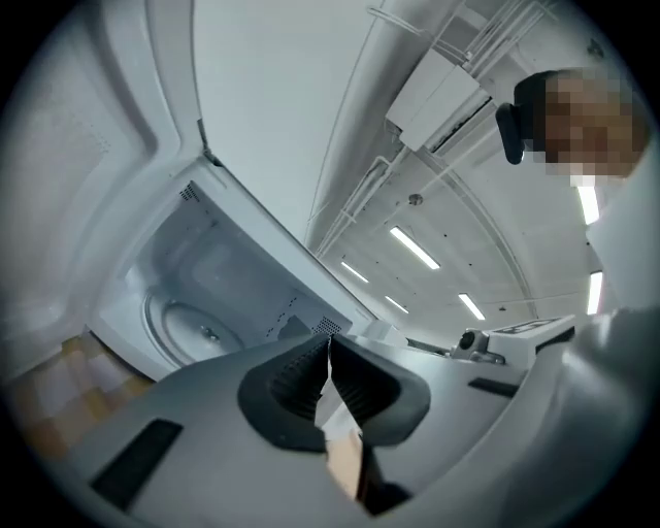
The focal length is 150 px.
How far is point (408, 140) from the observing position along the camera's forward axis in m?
1.348

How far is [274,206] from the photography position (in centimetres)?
130.8

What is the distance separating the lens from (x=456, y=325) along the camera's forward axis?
170.58 inches

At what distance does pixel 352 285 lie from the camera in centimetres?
604.9

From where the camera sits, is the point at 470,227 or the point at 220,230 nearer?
the point at 220,230

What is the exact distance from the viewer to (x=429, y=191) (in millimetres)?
2382

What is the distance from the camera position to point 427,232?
315.0 cm

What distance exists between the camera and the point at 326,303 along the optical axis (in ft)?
0.680

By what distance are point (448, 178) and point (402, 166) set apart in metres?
0.803

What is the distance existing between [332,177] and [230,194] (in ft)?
7.661

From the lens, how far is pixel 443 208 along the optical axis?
2.453 metres

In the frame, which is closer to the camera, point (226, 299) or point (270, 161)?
point (226, 299)

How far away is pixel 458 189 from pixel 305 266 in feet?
9.240

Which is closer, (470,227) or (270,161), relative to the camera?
(270,161)

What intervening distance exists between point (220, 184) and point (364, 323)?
10.58 inches

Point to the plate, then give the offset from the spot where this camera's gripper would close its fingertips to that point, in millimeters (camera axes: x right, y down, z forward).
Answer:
(201, 331), offset (-246, 76, 112)

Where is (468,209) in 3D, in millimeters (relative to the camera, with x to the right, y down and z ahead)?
(2233, -841, 1959)

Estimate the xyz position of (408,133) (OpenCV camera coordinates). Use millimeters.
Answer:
(834, -1376, 1277)
